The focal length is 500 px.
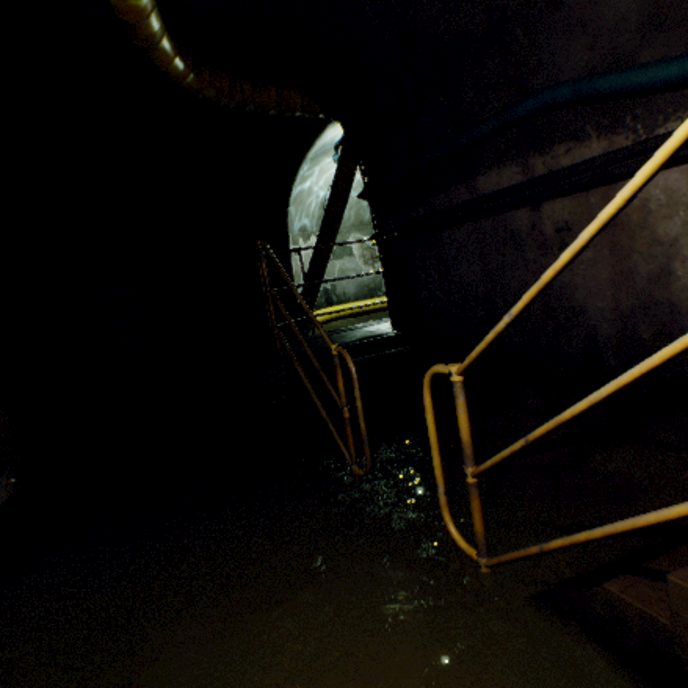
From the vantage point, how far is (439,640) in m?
2.37

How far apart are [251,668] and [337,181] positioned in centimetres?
909

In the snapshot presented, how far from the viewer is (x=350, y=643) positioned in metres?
2.44

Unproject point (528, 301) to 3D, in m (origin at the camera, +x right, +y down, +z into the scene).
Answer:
(0.67, -0.16, 1.85)

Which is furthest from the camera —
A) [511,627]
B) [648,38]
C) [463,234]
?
[463,234]

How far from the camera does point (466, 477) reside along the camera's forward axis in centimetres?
246

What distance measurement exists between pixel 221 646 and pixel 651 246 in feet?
10.4

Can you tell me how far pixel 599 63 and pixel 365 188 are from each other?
292 centimetres

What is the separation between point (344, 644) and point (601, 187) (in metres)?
2.93

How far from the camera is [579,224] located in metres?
3.30

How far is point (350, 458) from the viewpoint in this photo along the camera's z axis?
3.95 m

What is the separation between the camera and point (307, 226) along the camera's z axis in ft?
48.3

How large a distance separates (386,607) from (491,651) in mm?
580

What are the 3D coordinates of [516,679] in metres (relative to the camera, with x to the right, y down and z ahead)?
(0.70, 1.36, 2.10)

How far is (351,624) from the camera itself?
2563 millimetres

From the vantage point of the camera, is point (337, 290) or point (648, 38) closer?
point (648, 38)

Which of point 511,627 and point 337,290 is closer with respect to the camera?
point 511,627

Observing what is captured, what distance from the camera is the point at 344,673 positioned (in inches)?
89.0

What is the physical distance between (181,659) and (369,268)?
47.9 feet

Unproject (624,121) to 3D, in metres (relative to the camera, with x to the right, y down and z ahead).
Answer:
(1.57, -1.26, 2.85)

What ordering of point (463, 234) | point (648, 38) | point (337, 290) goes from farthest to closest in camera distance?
point (337, 290), point (463, 234), point (648, 38)

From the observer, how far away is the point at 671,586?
1.60 metres

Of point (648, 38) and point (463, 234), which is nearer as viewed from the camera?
point (648, 38)
